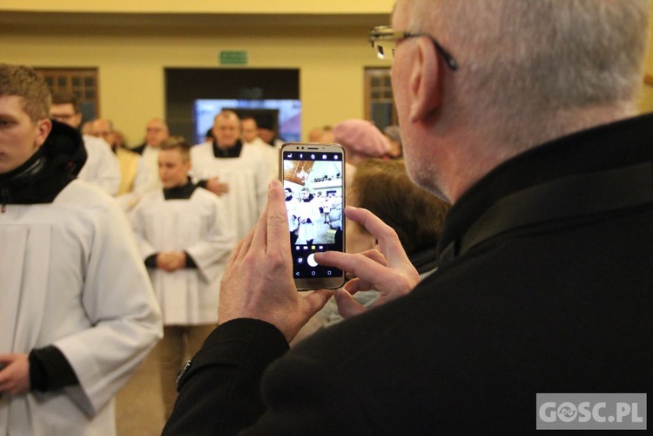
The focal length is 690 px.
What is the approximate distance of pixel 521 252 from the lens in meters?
0.66

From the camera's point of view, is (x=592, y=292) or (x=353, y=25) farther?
(x=353, y=25)

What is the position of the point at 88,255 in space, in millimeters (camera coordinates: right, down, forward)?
(-696, 108, 2021)

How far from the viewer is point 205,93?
45.9 feet

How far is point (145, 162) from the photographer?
6910 millimetres

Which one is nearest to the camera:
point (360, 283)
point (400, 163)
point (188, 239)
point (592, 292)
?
point (592, 292)

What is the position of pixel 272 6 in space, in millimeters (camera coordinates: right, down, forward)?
(-739, -2868, 9391)

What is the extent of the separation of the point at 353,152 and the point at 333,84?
674cm

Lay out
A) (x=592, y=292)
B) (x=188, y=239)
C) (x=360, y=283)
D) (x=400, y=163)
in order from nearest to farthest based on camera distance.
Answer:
1. (x=592, y=292)
2. (x=360, y=283)
3. (x=400, y=163)
4. (x=188, y=239)

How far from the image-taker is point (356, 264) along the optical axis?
3.59 feet

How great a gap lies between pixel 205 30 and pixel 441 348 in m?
10.3

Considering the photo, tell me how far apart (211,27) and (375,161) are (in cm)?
876

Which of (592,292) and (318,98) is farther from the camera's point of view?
(318,98)

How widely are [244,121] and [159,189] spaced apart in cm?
361

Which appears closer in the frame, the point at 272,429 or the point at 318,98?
the point at 272,429

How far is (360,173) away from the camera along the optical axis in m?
2.06

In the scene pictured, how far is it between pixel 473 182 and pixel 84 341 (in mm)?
1500

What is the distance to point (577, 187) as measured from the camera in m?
0.66

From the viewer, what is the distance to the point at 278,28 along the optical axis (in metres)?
10.3

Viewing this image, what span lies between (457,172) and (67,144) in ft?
5.42

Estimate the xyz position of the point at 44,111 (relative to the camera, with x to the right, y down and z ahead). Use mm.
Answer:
(-869, -329, 2133)

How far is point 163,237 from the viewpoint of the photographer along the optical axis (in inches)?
168

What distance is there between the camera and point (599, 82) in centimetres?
74
